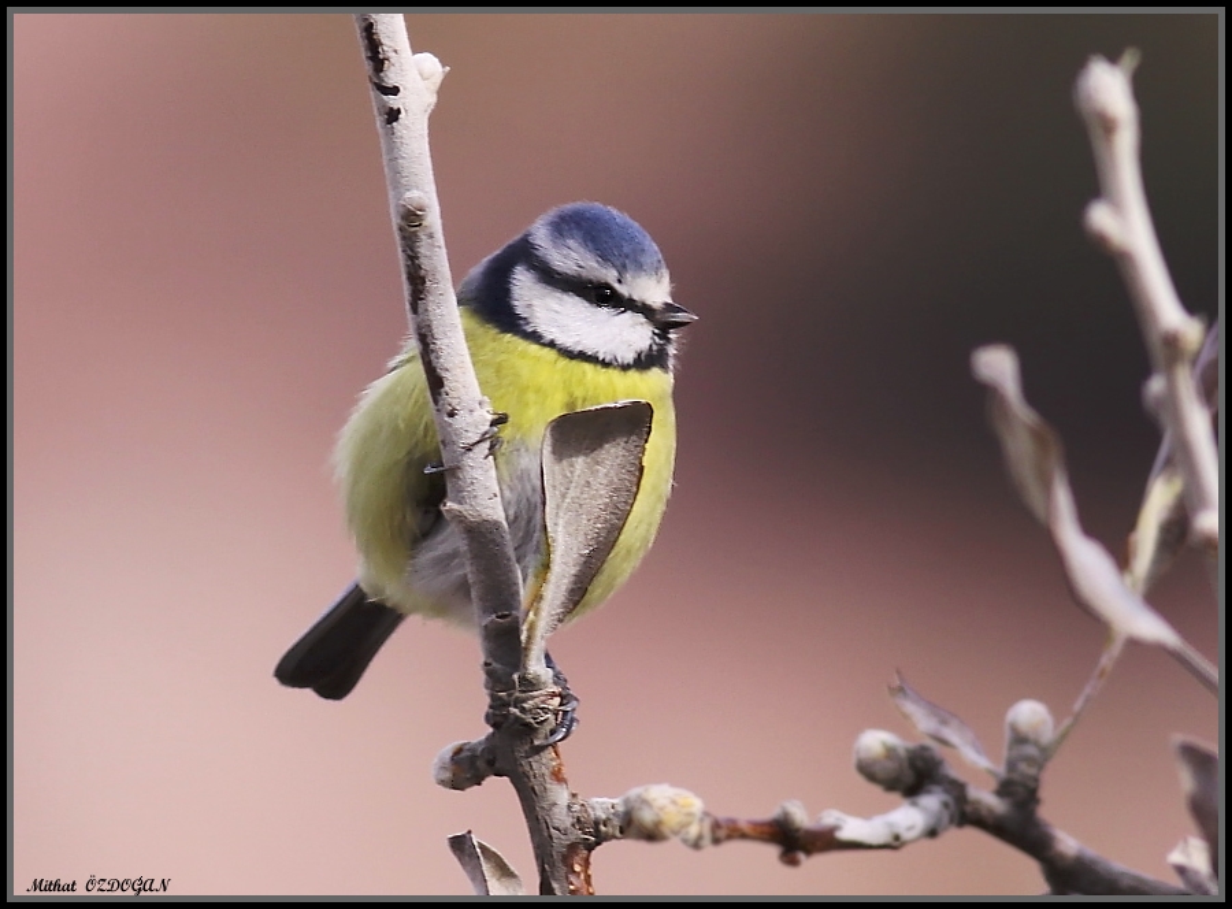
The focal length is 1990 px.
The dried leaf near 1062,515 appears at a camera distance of 29.3cm.
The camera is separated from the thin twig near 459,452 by 36.2cm.
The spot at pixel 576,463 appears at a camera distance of 33.8cm.
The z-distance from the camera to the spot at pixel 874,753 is 33.5cm.
